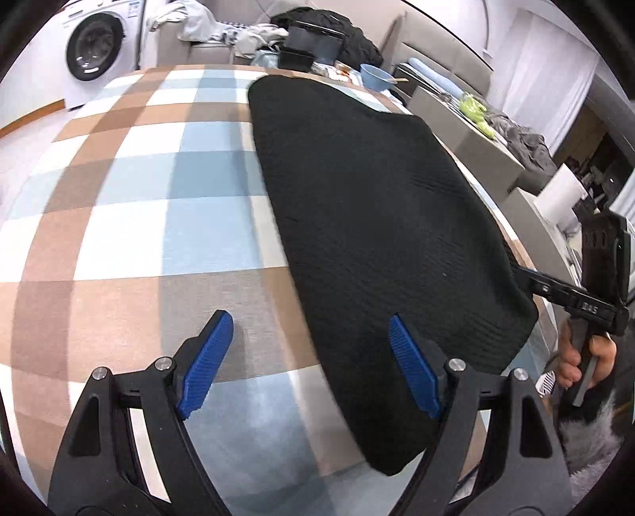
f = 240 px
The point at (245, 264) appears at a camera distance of 16.7 cm.
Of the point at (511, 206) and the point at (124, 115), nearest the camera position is the point at (124, 115).
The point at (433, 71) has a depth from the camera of 182.4 cm.
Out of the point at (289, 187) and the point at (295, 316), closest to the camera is the point at (295, 316).
